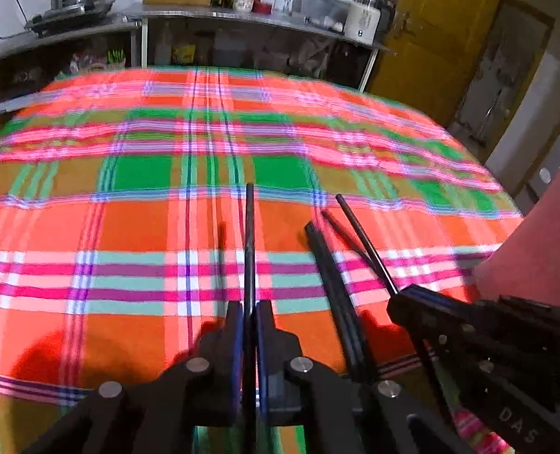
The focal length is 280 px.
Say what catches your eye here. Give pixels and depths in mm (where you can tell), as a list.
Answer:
- plaid cloth [67,195]: 165 mm
- yellow door [445,11]

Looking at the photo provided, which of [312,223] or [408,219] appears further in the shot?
[408,219]

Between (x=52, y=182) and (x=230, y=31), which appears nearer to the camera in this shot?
(x=52, y=182)

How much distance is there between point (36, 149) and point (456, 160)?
1.799ft

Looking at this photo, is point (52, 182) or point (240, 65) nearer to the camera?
point (52, 182)

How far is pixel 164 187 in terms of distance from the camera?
0.191 metres

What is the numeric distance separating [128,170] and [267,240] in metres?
0.120

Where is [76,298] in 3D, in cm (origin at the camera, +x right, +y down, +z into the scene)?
(-11.2, 3.9, 12.5)

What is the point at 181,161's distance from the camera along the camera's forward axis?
213 millimetres

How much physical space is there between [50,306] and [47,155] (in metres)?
0.153

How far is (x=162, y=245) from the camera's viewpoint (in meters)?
0.163

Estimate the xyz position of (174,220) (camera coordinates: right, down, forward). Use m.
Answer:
(-0.068, -0.005, 0.177)

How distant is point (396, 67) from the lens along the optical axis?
4.149ft

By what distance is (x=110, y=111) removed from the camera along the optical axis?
0.833 ft

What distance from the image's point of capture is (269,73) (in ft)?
1.422

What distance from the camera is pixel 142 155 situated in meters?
0.207

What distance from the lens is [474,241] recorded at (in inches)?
10.38

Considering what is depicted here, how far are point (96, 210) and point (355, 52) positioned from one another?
1.554 m
